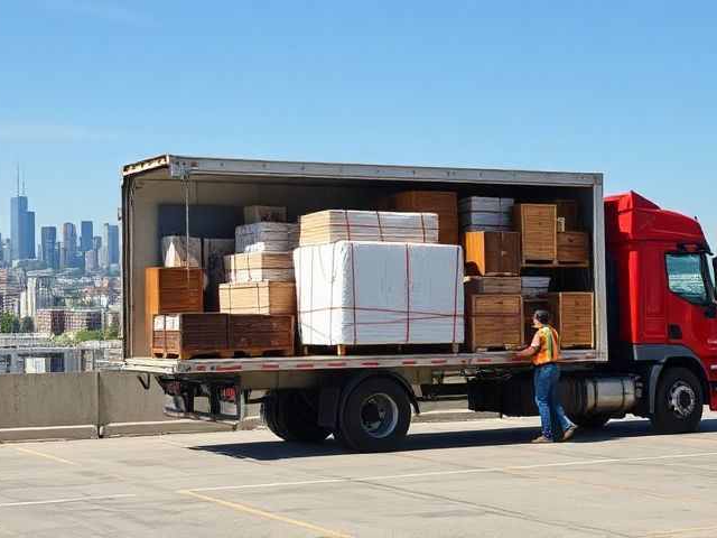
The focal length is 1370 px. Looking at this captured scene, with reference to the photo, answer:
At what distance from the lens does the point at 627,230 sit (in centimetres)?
1883

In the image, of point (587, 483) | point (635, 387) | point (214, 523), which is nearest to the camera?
point (214, 523)

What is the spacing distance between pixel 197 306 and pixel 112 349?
1.69 meters

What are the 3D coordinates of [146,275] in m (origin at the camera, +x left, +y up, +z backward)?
(2.64, -0.08, -16.97)

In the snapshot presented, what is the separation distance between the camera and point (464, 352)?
17477 millimetres

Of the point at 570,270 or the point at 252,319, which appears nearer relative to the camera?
the point at 252,319

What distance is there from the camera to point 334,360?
640 inches

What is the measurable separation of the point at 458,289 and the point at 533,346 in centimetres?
127

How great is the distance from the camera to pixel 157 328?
16.4 m

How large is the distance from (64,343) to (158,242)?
880 cm

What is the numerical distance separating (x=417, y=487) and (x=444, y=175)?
5167mm

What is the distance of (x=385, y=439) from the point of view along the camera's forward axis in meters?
16.7

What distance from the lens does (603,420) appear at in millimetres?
19485

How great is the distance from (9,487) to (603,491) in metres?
5.78

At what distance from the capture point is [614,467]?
48.6ft

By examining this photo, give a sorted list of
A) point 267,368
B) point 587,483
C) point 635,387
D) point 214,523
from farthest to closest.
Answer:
point 635,387 → point 267,368 → point 587,483 → point 214,523

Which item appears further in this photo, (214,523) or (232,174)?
(232,174)

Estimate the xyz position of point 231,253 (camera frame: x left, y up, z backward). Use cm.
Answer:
(163, 19, -1751)

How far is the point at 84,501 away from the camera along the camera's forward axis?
12.3m

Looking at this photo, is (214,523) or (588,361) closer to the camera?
(214,523)

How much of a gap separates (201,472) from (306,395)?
267cm

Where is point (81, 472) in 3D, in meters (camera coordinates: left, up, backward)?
(3.00, -2.20, -14.77)

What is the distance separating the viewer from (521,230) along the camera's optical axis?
17950 millimetres
